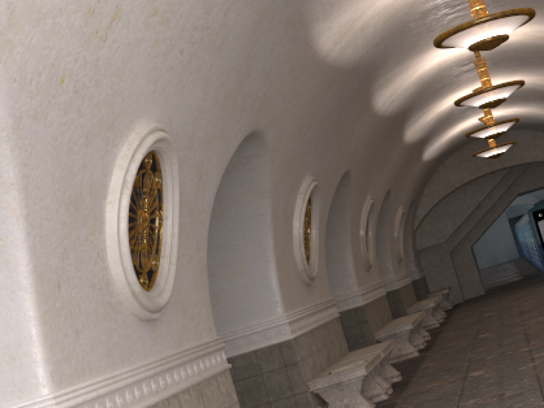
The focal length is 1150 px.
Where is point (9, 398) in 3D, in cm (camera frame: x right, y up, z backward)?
(-125, -93, -579)

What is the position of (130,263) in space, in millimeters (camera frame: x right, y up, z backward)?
(-815, -344, -6928)

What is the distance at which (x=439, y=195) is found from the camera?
1172 inches

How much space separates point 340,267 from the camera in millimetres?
17568

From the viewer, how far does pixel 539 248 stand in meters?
33.3

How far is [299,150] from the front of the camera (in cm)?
1229

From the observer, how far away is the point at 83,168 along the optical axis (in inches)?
253

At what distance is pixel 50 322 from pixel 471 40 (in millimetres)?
5841

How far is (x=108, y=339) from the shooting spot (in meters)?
6.67

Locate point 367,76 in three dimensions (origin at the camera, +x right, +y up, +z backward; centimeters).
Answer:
(112, 151, -1350)

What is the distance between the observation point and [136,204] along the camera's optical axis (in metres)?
7.30

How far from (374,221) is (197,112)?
1250 cm

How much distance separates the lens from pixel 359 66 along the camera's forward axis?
12786mm

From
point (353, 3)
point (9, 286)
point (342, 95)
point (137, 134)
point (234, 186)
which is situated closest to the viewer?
point (9, 286)

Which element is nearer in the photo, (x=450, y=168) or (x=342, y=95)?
(x=342, y=95)

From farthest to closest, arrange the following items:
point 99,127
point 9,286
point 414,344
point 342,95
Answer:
1. point 414,344
2. point 342,95
3. point 99,127
4. point 9,286

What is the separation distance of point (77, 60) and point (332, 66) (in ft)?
19.5

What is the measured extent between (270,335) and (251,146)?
2.08 m

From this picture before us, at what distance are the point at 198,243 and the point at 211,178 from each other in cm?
57

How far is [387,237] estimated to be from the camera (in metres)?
23.3

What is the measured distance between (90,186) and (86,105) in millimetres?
500

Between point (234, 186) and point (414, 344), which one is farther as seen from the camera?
point (414, 344)
